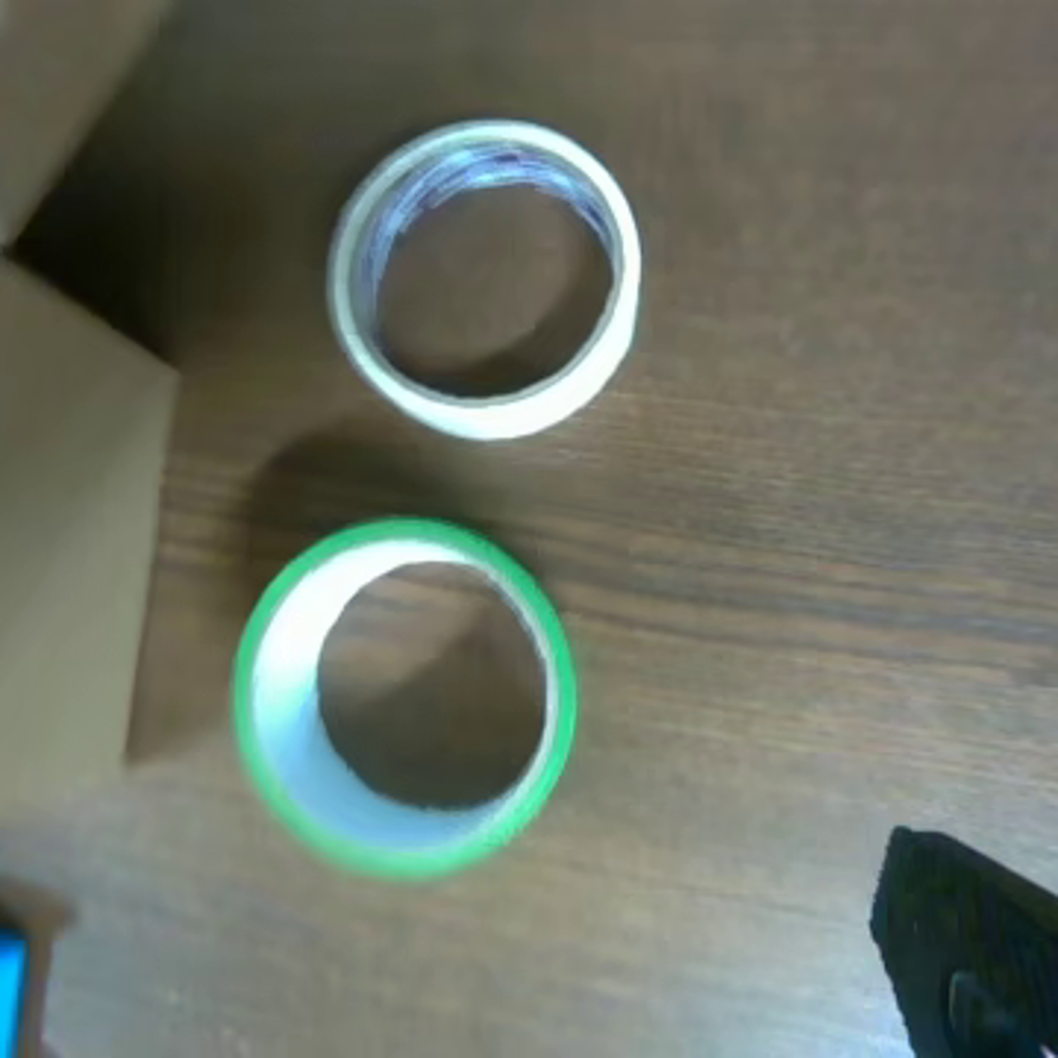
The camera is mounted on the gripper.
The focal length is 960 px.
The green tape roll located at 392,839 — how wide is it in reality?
About 8.9 cm.
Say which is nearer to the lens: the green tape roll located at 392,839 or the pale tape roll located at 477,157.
The green tape roll.
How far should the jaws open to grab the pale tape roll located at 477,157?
About 9.0 cm.
